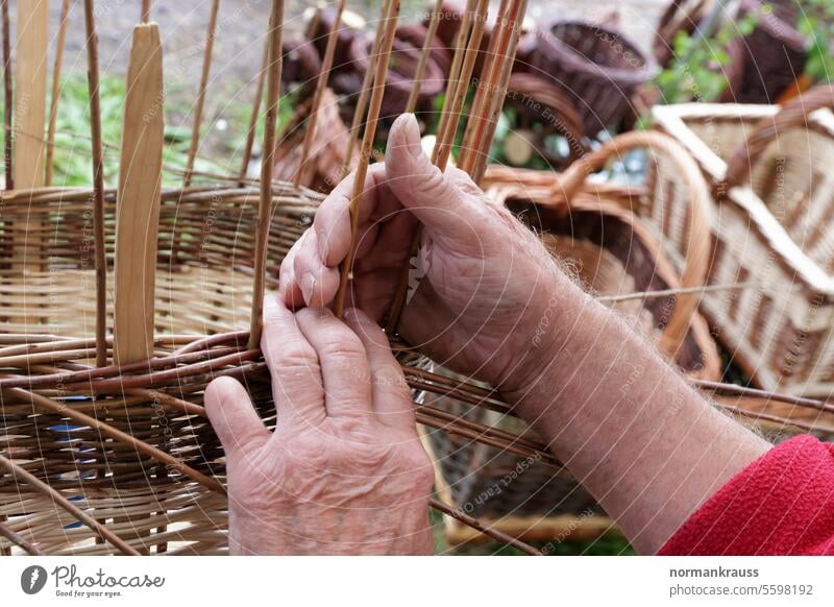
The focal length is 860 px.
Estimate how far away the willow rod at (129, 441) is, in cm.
34.6
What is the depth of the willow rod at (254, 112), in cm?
66.3
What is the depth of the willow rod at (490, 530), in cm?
41.5
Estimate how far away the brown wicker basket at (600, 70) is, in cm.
144.6
